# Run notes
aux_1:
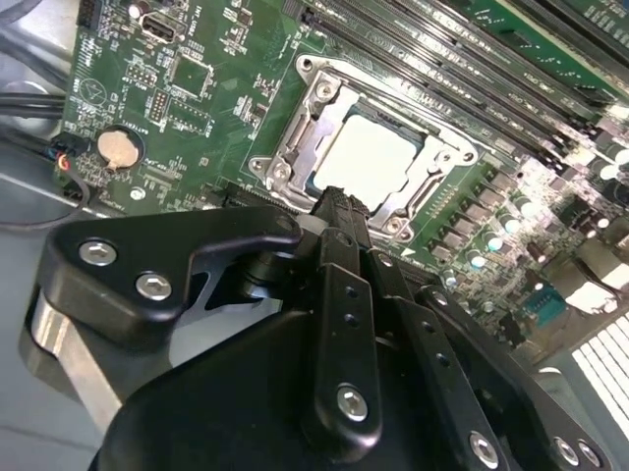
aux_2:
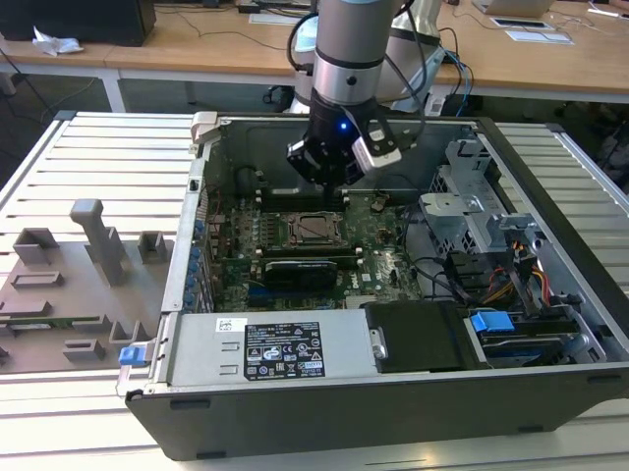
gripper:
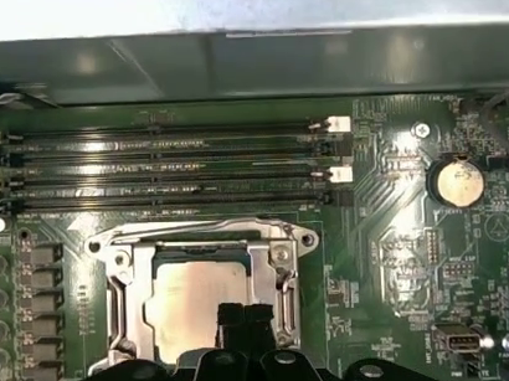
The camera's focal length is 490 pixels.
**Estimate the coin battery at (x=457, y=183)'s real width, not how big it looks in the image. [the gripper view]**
24 millimetres

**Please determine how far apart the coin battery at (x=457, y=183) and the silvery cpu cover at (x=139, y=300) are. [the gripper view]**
146 millimetres

